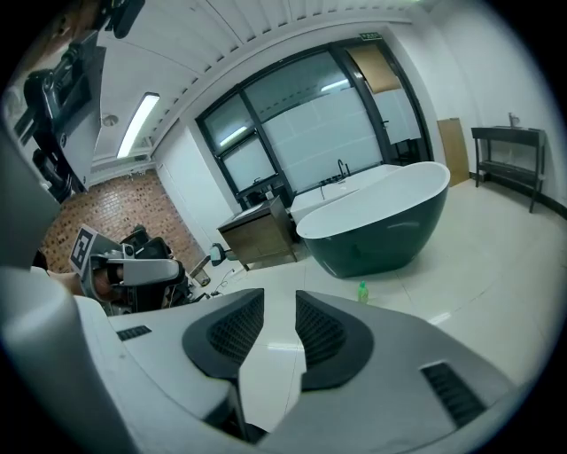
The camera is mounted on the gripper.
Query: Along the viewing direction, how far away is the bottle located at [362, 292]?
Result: 69 cm
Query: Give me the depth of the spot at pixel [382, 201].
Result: 106 cm
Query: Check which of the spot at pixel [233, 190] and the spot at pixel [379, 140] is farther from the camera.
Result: The spot at pixel [233, 190]
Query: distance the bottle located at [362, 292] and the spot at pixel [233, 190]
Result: 226 cm
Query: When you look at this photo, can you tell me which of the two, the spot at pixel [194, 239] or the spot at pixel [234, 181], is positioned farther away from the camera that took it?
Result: The spot at pixel [194, 239]
